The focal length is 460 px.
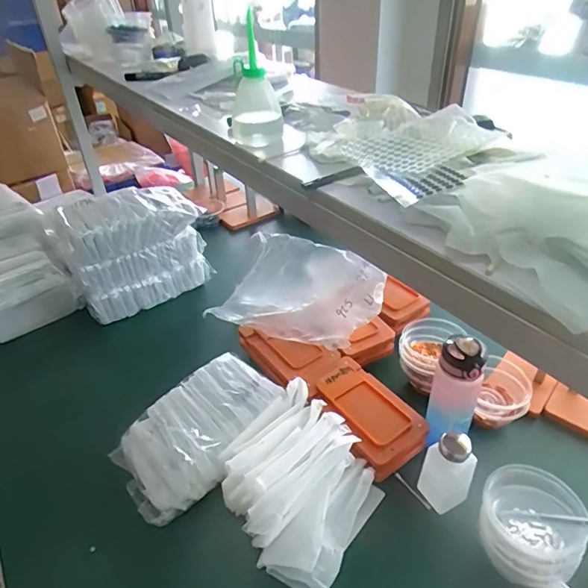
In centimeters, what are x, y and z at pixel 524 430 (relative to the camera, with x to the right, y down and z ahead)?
(40.3, 23.8, 80.9)

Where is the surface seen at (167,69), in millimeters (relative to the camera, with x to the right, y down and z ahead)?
(-264, -468, 964)

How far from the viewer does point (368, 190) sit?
0.464 metres

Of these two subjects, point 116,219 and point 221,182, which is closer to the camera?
point 116,219

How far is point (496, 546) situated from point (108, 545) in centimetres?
55.6

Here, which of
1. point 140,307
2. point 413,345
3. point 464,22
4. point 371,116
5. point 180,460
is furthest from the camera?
point 464,22

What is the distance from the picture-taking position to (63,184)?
2.314 meters

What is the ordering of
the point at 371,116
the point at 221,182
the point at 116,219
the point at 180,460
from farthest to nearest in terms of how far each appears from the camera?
the point at 221,182 → the point at 116,219 → the point at 180,460 → the point at 371,116

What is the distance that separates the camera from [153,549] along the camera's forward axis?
70.6 cm

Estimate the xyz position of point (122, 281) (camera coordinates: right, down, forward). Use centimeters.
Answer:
(-38.3, -2.7, 103.0)

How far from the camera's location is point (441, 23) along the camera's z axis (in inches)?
85.20

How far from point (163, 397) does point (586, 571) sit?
2.443 feet

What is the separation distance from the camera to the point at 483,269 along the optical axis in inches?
13.88

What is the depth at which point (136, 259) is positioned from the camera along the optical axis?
3.319ft

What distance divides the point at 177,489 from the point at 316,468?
0.677 ft

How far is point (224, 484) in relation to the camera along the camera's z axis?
63.7 cm

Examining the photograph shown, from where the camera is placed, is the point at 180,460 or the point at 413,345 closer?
the point at 180,460

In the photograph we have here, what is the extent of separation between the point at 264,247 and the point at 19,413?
20.62 inches

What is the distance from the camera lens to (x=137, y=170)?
2.271 metres

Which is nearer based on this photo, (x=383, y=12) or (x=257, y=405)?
(x=257, y=405)

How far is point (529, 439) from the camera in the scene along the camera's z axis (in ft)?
2.647

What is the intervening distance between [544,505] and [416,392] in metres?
0.298

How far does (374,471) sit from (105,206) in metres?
0.793
